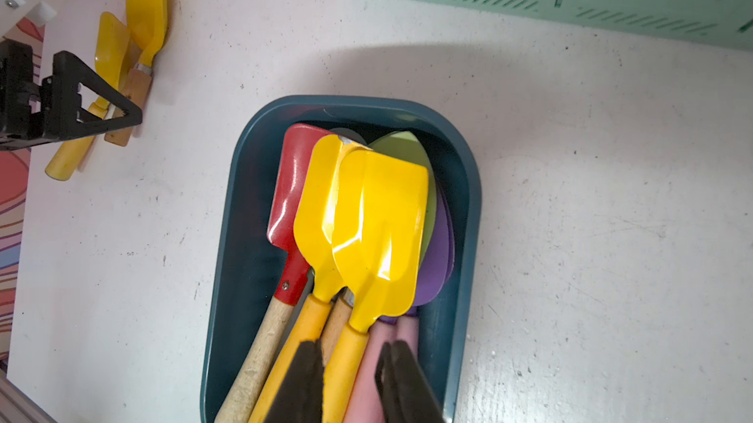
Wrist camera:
Q1. In a left-right mirrored copy of this photo, which side shows the teal storage box at column 250, row 263, right or left?
A1. right

Q2. Someone who gets it wrong says the red shovel is on which side of the gripper in the camera view, left or right?
A2. right

